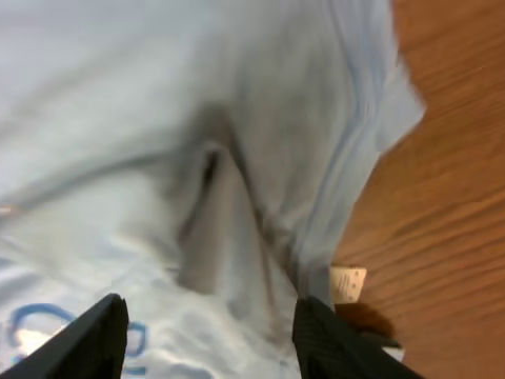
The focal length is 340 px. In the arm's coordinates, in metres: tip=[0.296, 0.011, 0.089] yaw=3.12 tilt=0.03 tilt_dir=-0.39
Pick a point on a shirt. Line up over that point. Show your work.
Shirt: pixel (213, 200)
Where the gripper would land: (215, 180)
Offset right in the image ≈ -0.001 m
Offset up in the image ≈ -0.011 m
Image right, in the arm's axes = (cos(yaw), sin(yaw)) = (cos(3.12), sin(3.12)) = (-1.000, 0.022)
Image up, in the arm's axes = (-sin(yaw), cos(yaw)) = (-0.022, -1.000)
Move = offset right · image right + offset up · image up = -0.001 · (-1.000, 0.022) + (-0.011) · (-0.022, -1.000) = (0.001, 0.011) m
Goal = tip + move = (0.296, 0.011) + (0.001, 0.011) = (0.297, 0.022) m
Distance to move = √(0.001² + 0.011²) = 0.011 m
Already lined up (within 0.02 m)? 0.011 < 0.02, so yes
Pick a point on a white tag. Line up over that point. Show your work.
White tag: pixel (350, 284)
Where the gripper would land: (215, 180)
Offset right in the image ≈ 0.082 m
Offset up in the image ≈ -0.066 m
Image right, in the arm's axes = (cos(yaw), sin(yaw)) = (cos(3.12), sin(3.12)) = (-1.000, 0.022)
Image up, in the arm's axes = (-sin(yaw), cos(yaw)) = (-0.022, -1.000)
Move = offset right · image right + offset up · image up = 0.082 · (-1.000, 0.022) + (-0.066) · (-0.022, -1.000) = (-0.081, 0.068) m
Goal = tip + move = (0.296, 0.011) + (-0.081, 0.068) = (0.215, 0.079) m
Distance to move = √((-0.081)² + 0.068²) = 0.106 m
Already lined up (within 0.02 m)? 0.106 ≥ 0.02, so no
